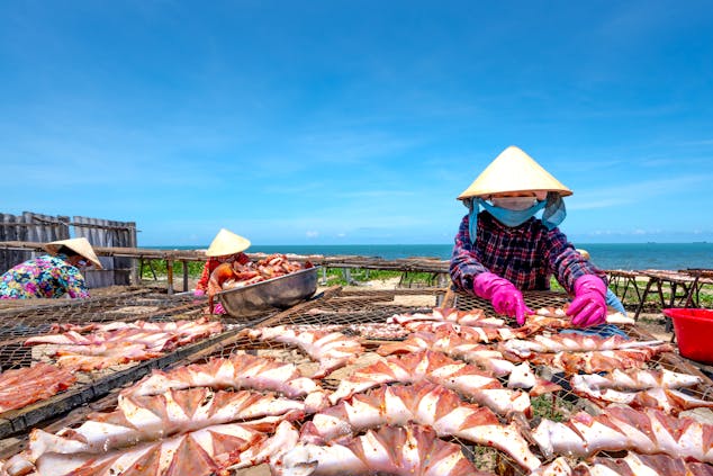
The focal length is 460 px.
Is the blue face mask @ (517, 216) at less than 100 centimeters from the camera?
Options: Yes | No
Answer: No
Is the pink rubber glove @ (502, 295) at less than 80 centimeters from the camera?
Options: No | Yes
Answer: No
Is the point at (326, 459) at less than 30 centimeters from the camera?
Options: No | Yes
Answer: No
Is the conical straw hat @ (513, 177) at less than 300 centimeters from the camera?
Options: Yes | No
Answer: Yes
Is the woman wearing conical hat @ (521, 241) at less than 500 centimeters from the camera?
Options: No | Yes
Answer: Yes
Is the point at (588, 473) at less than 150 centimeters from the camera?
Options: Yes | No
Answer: Yes
